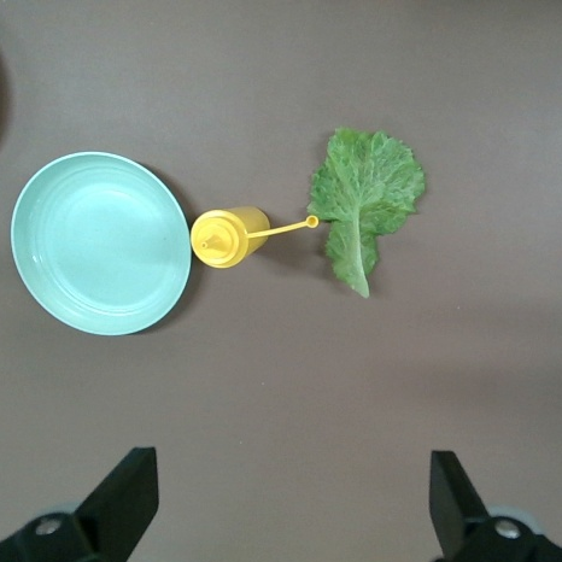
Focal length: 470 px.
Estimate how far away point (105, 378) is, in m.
0.56
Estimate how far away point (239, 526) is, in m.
0.60
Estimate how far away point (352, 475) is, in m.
0.58
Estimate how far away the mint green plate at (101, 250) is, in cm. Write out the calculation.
Physical size ≈ 19.8 cm
Edge pixels: (100, 152), (100, 333)
Size in the image = 333 − 152 = 181 px
Depth = focal length × physical size ÷ size in the image = 470 × 19.8 ÷ 181 = 51.4 cm
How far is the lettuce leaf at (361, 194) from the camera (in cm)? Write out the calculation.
Physical size ≈ 13.8 cm
Edge pixels: (328, 255), (392, 139)
Size in the image = √((392 − 328)² + (255 − 139)²) = 132 px
Depth = focal length × physical size ÷ size in the image = 470 × 13.8 ÷ 132 = 49.1 cm
